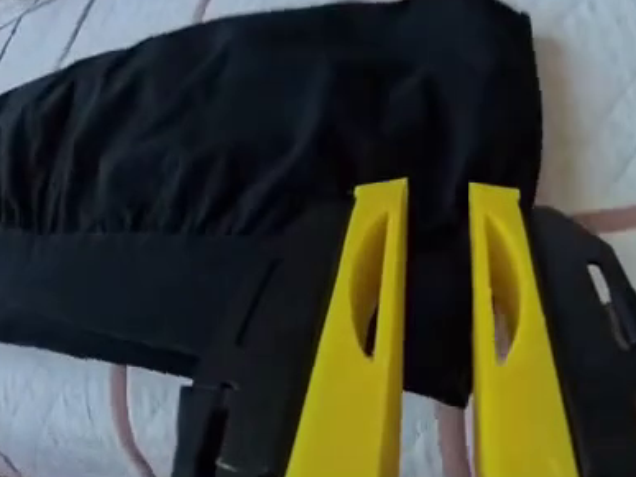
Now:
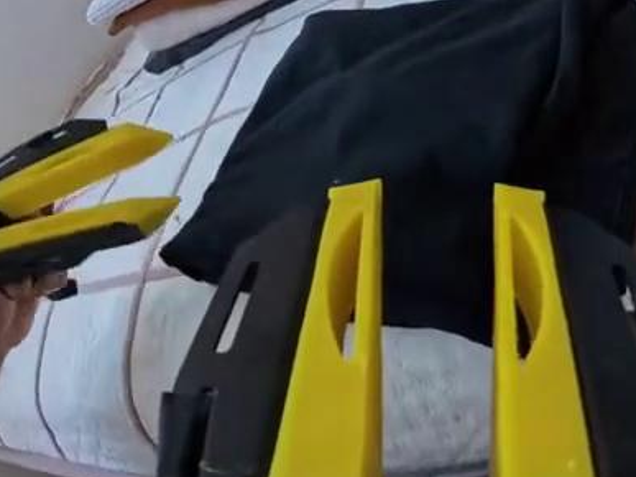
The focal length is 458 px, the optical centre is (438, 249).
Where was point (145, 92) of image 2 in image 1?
[5, 19]
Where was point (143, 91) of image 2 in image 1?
[4, 17]
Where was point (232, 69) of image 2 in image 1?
[85, 14]
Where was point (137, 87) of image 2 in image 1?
out of view
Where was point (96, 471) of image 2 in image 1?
out of view
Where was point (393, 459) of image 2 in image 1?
out of view
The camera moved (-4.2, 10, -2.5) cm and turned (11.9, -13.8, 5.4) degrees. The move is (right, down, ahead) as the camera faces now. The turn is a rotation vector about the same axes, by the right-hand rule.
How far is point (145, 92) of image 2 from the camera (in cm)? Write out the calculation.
Match in image 1: (5, 19)
Lens distortion: too large to triangulate
Depth ≈ 69.2 cm
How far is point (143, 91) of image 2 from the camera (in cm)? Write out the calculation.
Match in image 1: (4, 17)
Lens distortion: too large to triangulate
Depth ≈ 70.4 cm
